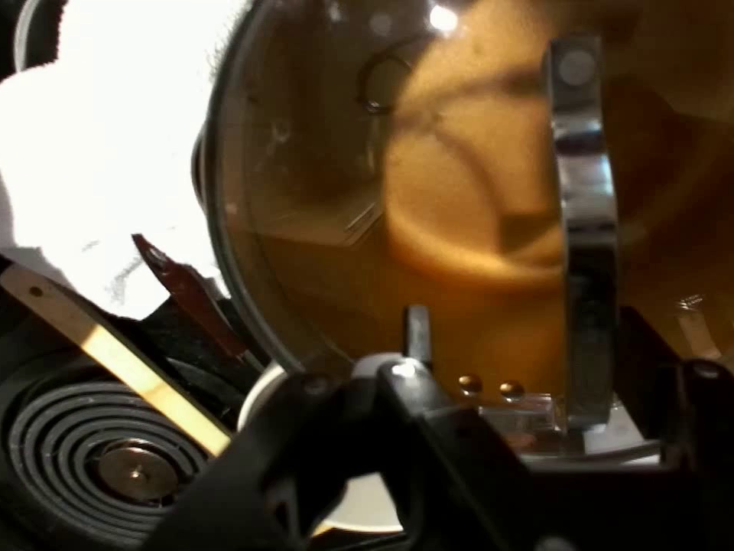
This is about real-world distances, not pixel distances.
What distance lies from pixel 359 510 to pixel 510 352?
155 millimetres

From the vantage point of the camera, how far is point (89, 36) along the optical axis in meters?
0.23

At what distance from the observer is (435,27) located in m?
0.25

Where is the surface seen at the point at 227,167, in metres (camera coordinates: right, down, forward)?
(-0.045, -0.035, 0.185)

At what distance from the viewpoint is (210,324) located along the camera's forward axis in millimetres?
325

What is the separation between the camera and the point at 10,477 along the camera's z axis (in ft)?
1.58

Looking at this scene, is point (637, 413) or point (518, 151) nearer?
point (637, 413)

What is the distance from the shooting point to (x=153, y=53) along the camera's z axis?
0.22 metres

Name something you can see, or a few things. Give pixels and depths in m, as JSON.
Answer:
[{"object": "metal strap handle", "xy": [585, 191], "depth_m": 0.121}]

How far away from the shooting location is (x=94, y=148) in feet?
0.80

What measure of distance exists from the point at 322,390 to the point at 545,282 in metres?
0.21

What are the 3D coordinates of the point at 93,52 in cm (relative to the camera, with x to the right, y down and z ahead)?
(-10.8, -8.9, 23.3)

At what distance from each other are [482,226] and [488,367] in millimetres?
78

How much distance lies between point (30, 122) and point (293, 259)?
12.5 centimetres

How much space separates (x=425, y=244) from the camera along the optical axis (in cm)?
30.4

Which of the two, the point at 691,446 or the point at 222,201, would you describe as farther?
the point at 222,201

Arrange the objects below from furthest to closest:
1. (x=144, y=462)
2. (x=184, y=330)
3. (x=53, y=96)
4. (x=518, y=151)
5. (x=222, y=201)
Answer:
(x=144, y=462)
(x=184, y=330)
(x=518, y=151)
(x=53, y=96)
(x=222, y=201)

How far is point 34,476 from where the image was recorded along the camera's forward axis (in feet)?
1.53
